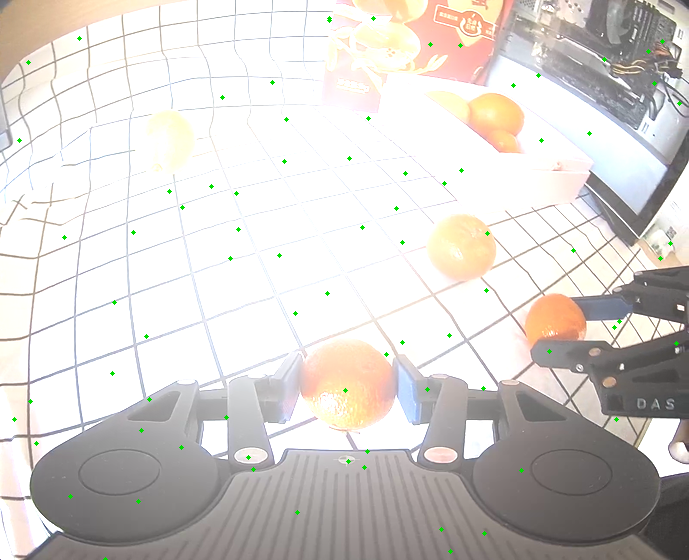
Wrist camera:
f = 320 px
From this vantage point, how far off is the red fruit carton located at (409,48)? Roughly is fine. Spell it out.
thirty-one centimetres
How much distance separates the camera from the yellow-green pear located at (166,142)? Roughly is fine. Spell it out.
twenty-two centimetres
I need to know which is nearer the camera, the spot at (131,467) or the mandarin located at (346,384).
the spot at (131,467)
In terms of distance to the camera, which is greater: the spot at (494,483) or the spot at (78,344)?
the spot at (78,344)
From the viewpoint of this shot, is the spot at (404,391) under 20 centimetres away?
yes
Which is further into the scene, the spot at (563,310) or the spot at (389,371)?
the spot at (563,310)
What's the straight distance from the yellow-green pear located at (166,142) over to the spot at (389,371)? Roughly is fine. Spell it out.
twenty-five centimetres
